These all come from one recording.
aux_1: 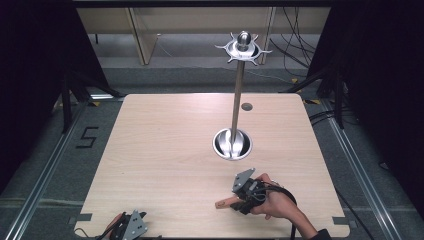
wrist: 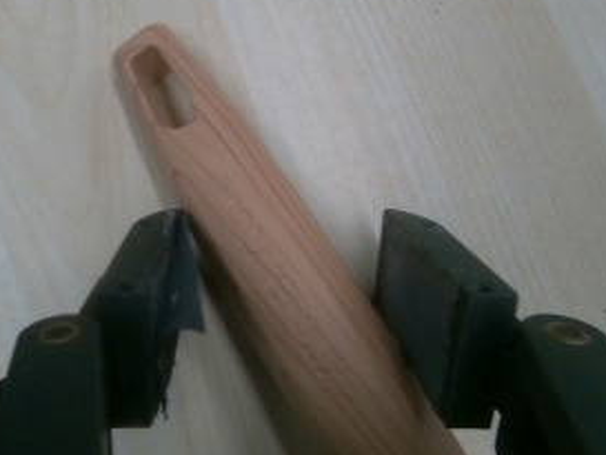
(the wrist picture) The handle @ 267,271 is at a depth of 0.097 meters.
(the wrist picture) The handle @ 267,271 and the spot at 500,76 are 0.079 meters apart.
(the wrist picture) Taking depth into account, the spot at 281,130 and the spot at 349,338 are 0.054 meters apart.
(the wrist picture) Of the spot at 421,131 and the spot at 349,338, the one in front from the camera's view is the spot at 349,338.
